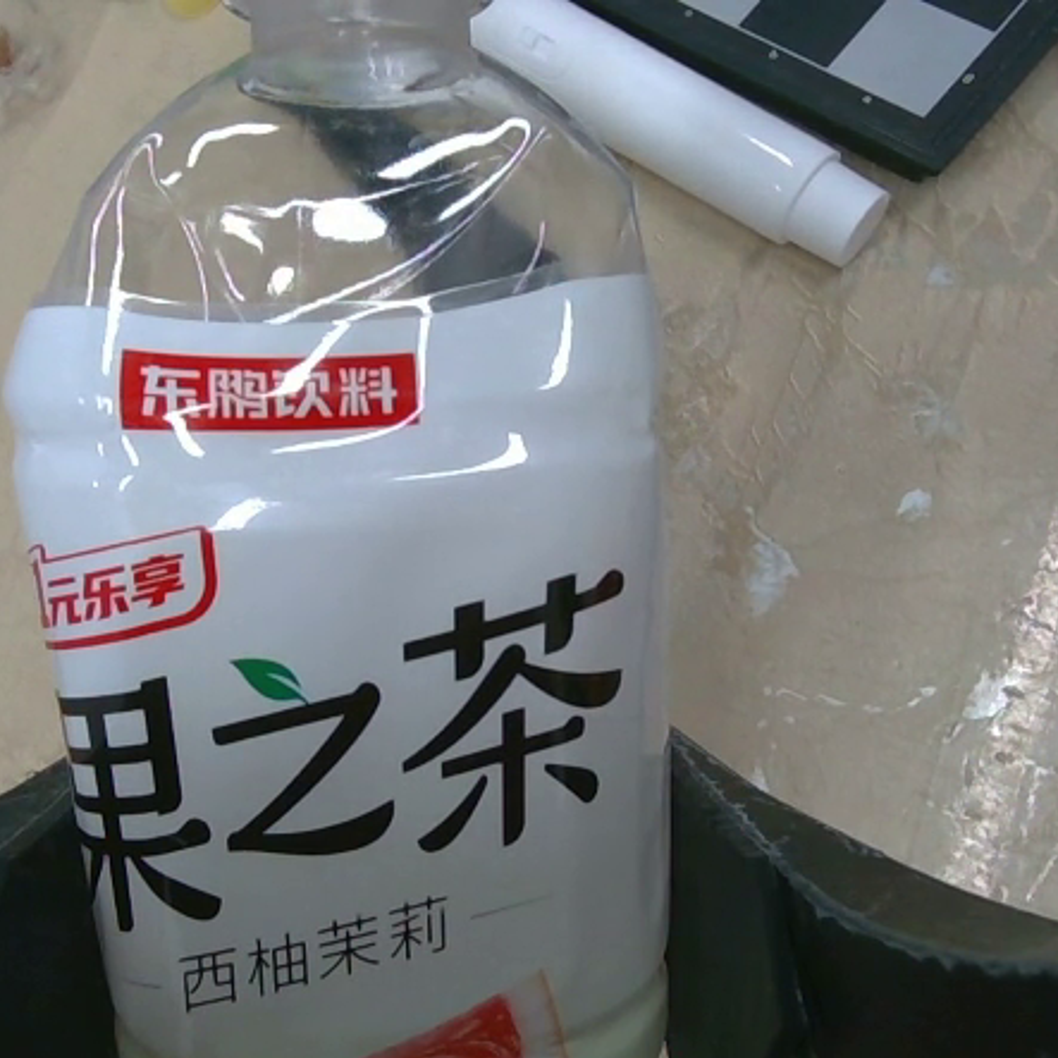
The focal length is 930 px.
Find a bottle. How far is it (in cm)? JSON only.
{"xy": [366, 600], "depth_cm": 8.6}
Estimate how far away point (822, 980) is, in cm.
7.3
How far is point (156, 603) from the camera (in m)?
0.09
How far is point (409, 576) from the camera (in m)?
0.09
